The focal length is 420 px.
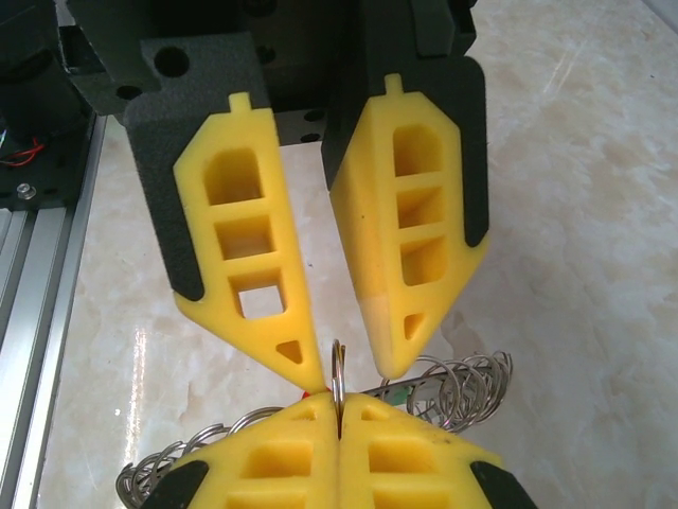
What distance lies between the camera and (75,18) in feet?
0.24

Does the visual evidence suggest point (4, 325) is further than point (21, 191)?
No

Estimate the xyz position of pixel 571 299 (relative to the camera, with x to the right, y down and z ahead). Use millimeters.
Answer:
(183, 32, 325)

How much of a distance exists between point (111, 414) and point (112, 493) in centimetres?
4.6

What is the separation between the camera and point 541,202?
378 millimetres

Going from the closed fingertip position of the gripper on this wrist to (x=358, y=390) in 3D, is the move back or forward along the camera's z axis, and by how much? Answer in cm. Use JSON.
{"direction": "forward", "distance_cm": 18.6}

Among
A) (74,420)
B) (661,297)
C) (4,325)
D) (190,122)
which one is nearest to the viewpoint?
(190,122)

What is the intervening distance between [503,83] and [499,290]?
0.896ft

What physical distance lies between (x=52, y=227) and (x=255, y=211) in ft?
1.10

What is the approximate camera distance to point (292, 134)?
13.4 cm

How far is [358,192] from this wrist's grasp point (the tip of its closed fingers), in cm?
5.2

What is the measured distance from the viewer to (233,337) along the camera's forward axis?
85 mm

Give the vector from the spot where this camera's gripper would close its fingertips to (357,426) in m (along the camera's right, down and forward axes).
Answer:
(0.003, -0.005, -0.019)

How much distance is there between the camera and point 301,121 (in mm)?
127

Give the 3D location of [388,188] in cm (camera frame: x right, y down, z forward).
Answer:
(1.0, -1.5, 8.7)

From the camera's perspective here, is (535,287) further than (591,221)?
No

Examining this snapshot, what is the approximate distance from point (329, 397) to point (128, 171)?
35.4 centimetres

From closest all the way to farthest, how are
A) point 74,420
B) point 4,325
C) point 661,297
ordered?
1. point 74,420
2. point 4,325
3. point 661,297

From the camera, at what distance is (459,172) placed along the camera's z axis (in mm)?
90

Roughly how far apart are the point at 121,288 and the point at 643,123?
537mm

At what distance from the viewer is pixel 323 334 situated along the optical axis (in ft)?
0.98

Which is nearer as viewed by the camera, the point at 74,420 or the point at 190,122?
the point at 190,122

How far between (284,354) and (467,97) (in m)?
0.07

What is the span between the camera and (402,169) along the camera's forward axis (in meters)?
0.10

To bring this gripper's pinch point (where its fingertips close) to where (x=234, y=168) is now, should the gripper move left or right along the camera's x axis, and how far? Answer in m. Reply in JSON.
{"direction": "left", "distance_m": 0.022}

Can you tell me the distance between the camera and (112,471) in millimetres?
245

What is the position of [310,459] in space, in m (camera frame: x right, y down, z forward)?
(-0.005, 0.032, 0.067)
